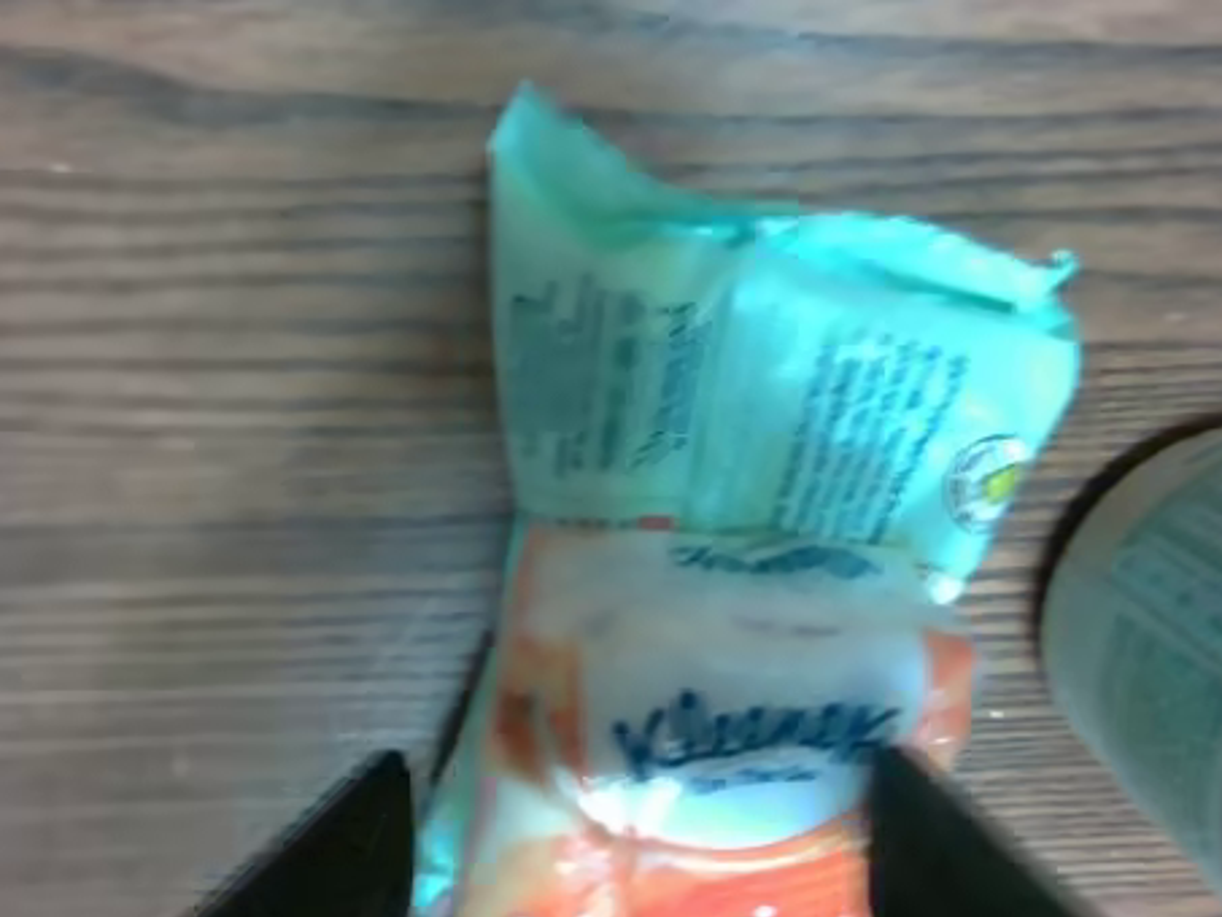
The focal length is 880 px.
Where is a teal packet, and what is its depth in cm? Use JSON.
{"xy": [791, 368], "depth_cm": 9.8}
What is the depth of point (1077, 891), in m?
0.170
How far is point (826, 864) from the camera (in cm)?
8.4
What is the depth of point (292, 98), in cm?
11.7
